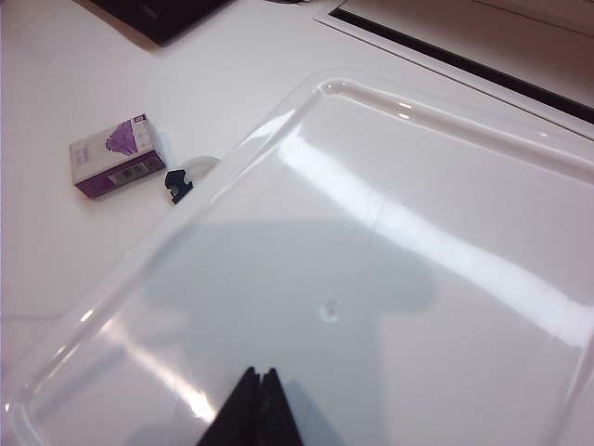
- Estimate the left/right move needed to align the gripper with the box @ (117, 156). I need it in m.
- 0.154m to the left
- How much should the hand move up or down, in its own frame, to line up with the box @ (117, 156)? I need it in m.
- 0.059m down
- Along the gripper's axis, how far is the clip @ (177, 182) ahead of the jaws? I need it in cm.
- around 24.5cm
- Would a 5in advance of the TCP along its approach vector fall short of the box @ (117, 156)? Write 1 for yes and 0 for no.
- 1
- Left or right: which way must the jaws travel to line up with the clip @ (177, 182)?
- left
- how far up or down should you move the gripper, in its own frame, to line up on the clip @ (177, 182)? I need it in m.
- 0.071m down
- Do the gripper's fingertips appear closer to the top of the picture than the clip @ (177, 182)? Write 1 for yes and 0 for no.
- 0
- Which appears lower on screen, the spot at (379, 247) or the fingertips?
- the fingertips
